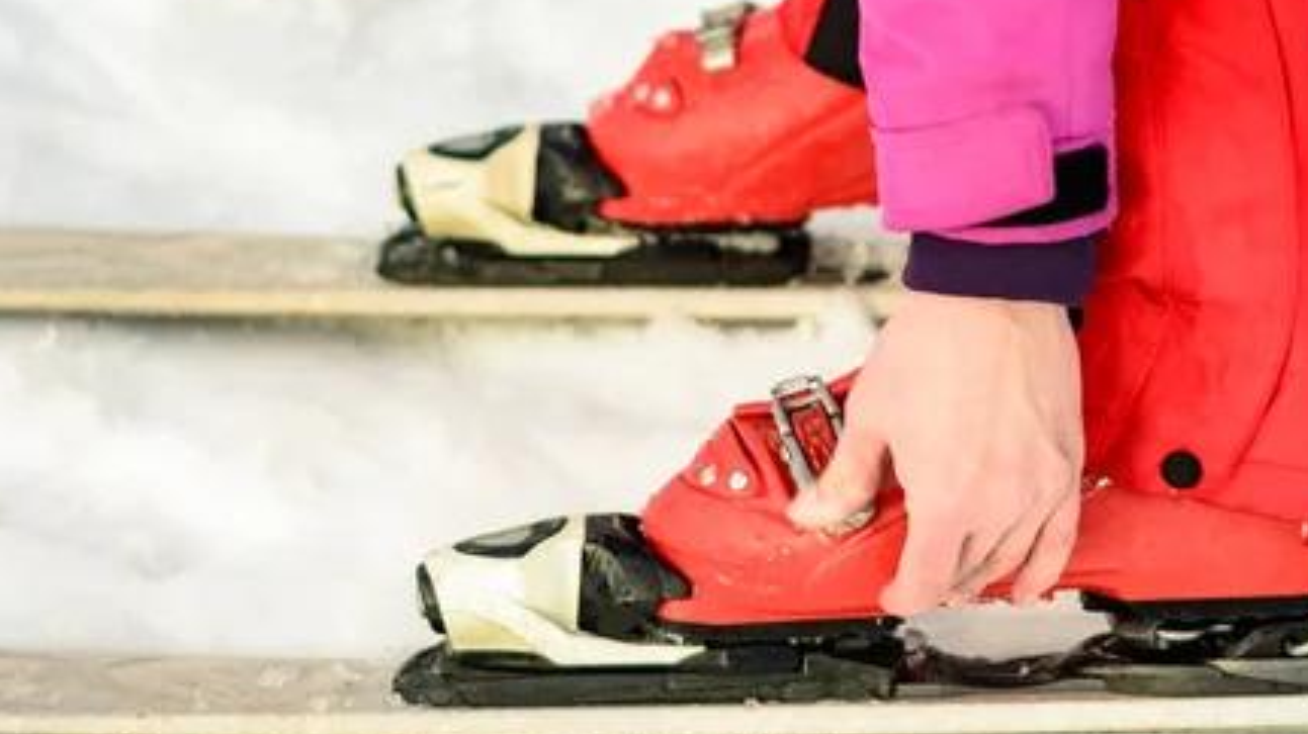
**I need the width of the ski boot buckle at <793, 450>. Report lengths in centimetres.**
2.5 cm.

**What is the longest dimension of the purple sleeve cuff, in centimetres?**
6.3 cm.

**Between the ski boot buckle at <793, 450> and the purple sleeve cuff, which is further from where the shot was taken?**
The ski boot buckle.

